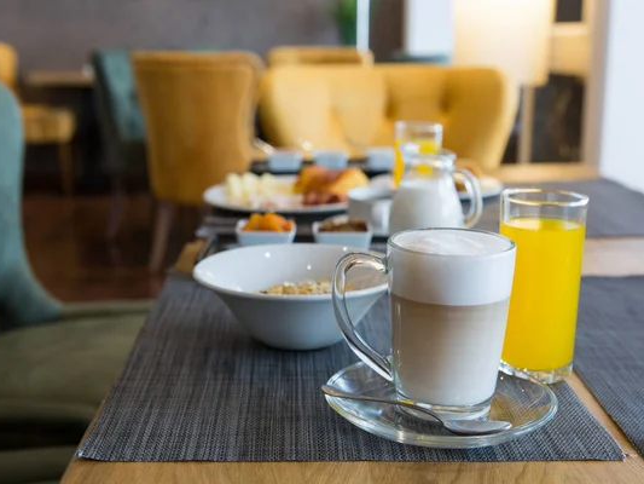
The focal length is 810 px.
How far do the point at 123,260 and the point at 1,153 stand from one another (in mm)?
2417

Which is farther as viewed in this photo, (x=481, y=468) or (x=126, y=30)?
(x=126, y=30)

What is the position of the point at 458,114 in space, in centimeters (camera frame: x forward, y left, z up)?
(269, -45, 42)

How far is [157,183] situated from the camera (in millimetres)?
3335

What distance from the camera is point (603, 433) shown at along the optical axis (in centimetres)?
57

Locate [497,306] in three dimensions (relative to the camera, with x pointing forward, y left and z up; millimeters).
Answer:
(565, -122, -45)

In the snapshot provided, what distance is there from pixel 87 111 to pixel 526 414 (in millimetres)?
5459

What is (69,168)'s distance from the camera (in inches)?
214

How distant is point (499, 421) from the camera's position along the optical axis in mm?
554

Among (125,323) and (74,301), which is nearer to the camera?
(125,323)

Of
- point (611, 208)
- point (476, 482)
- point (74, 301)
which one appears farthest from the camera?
point (74, 301)

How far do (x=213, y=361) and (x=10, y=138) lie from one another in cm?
89

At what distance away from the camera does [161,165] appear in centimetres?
328

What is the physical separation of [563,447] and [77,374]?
0.89 meters

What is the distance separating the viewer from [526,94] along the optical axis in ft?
11.9

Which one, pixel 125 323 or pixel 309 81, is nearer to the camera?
pixel 125 323

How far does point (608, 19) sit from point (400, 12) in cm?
280

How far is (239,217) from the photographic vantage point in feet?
4.31

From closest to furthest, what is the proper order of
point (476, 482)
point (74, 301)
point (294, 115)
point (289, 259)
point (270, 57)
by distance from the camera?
point (476, 482) < point (289, 259) < point (294, 115) < point (74, 301) < point (270, 57)

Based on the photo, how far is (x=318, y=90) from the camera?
8.47 ft

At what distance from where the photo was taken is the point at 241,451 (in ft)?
1.77

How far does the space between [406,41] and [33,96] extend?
8.62 ft

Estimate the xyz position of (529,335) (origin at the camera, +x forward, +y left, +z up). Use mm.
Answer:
(665, -170, -77)
